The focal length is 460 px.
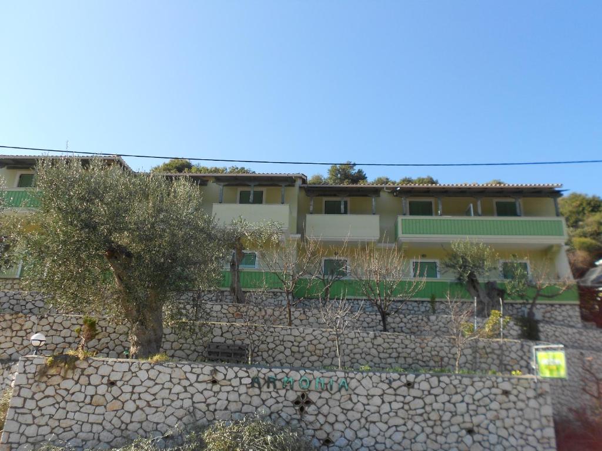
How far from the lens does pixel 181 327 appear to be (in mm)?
13477

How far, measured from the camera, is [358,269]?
762 inches

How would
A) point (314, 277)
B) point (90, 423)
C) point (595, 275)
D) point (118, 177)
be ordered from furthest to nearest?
point (595, 275)
point (314, 277)
point (118, 177)
point (90, 423)

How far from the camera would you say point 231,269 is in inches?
715

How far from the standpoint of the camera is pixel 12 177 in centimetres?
2273

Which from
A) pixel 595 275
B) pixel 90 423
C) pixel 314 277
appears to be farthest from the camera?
pixel 595 275

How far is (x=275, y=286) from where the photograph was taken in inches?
769

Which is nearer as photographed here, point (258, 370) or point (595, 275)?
point (258, 370)

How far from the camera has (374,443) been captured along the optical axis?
10.8 metres

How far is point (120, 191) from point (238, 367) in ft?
19.3

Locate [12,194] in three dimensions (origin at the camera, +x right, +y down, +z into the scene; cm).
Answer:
(-1230, -134, 1964)

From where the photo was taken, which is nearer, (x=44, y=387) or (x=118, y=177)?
(x=44, y=387)

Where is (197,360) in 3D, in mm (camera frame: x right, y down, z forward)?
(-3123, 4061, 13891)

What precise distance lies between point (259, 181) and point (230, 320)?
8.16m

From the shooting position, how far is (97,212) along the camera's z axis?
479 inches

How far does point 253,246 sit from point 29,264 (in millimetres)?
8975

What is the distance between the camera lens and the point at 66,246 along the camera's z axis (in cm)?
1183

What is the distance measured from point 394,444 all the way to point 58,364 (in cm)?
816

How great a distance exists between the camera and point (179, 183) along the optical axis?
15.6m

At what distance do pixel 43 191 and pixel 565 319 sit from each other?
65.1 feet

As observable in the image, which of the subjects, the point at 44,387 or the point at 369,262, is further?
the point at 369,262

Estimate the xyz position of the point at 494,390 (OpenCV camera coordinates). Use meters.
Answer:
(4.78, 4.08, 11.39)

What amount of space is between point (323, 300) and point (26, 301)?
36.3 feet
